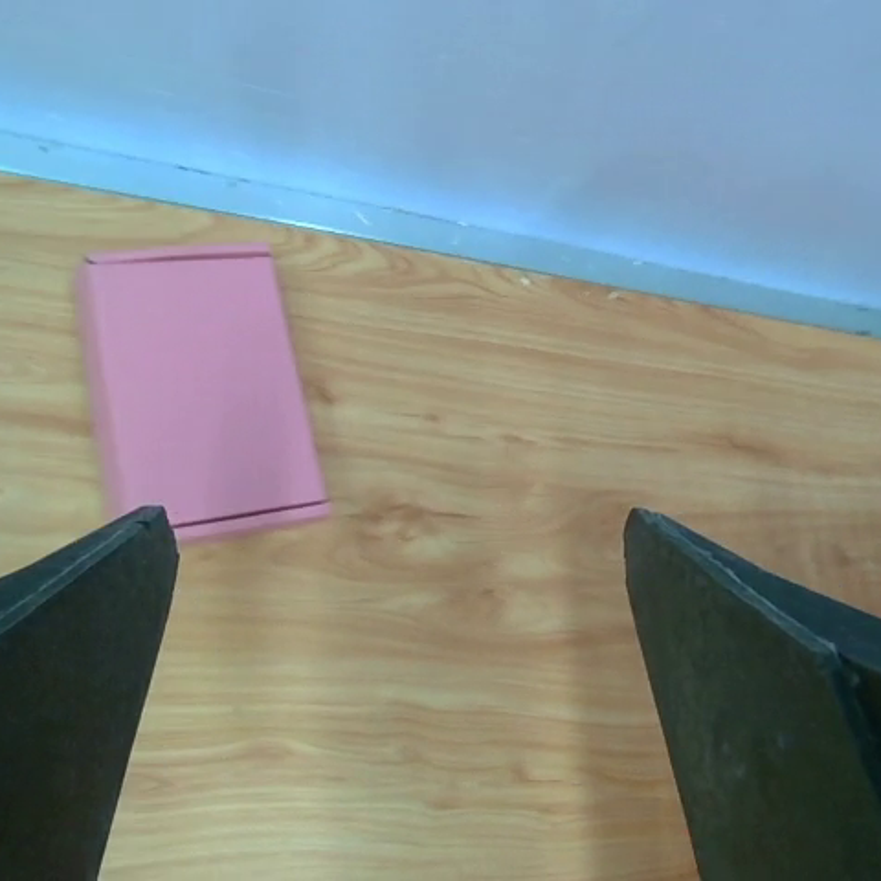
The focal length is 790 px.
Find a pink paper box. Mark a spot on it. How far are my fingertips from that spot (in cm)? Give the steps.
Where the fingertips would meet: at (373, 531), depth ~ 14.9 cm
Pink paper box: at (188, 353), depth ~ 33.4 cm
Ahead = object depth - fingertip depth = 33.4 - 14.9 = 18.5 cm
Right of the fingertips ~ -8.6 cm
Down from the fingertips ~ -5.3 cm
Straight-line distance = sqrt(ahead**2 + right**2 + down**2) = sqrt(18.5**2 + (-8.6)**2 + (-5.3)**2) = 21.1 cm
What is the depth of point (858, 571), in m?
0.455
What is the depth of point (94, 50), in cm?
33.4
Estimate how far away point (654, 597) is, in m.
0.126
